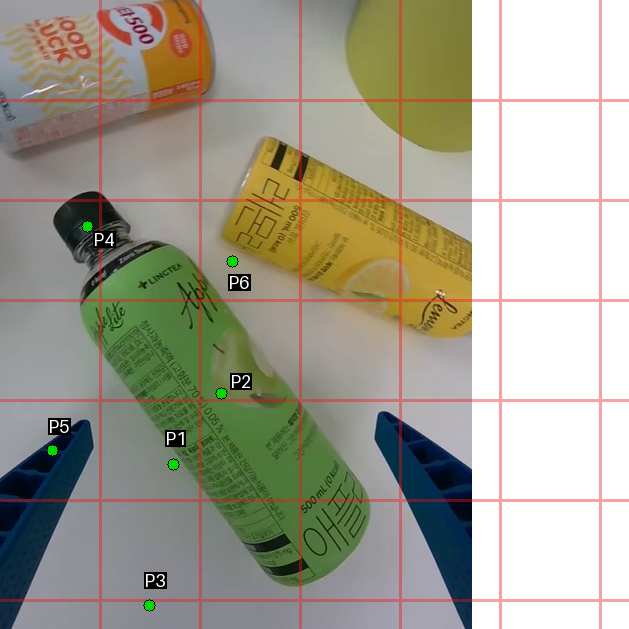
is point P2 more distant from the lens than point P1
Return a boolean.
False
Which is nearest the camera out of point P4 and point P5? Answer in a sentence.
When point P4 and point P5 are compared by distance to the camera, the closer is point P5.
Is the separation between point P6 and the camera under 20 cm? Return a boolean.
False
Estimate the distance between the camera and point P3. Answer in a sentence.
The camera is separated from point P3 by 19.7 cm.
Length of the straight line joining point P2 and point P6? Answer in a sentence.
The Euclidean distance from point P2 to point P6 measures 10.8 cm.
